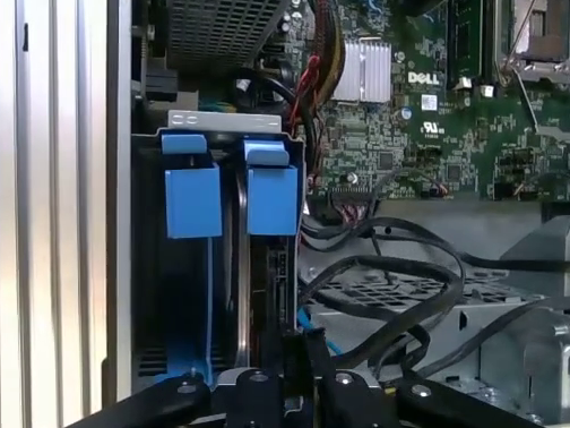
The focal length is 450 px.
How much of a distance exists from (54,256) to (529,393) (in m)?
0.290

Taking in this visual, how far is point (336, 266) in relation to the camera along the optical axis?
324 millimetres

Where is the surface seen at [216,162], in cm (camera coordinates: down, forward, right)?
(-2.1, 18.2, -2.8)

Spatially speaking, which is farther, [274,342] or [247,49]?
[247,49]

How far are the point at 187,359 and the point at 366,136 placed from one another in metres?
0.205

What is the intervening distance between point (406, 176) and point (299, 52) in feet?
0.401

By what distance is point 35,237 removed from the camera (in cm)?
28.6

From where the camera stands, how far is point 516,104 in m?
0.373

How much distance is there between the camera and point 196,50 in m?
0.246

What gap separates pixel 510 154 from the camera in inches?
14.75

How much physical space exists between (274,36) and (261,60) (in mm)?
22

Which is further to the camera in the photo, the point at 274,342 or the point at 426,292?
the point at 426,292

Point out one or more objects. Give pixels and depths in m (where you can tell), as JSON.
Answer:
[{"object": "blue cable", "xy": [305, 325]}, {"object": "disk", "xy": [255, 275], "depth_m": 0.181}]

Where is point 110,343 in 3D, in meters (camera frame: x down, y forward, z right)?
(0.045, 0.150, -0.060)

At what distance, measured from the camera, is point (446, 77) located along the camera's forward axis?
1.157ft

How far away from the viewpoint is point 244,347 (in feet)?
0.602

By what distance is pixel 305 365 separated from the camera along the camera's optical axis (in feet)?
0.432

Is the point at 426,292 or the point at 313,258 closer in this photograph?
the point at 426,292
